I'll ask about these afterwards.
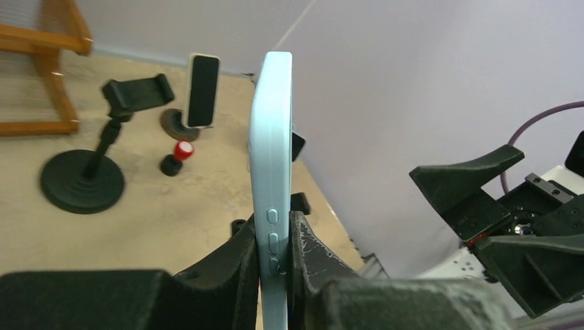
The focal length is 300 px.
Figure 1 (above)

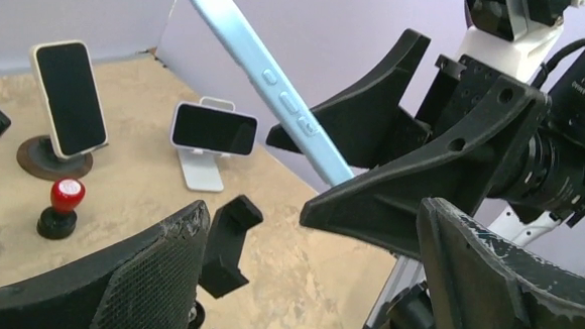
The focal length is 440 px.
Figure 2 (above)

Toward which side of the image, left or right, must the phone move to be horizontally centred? Right.
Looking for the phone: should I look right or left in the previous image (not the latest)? Left.
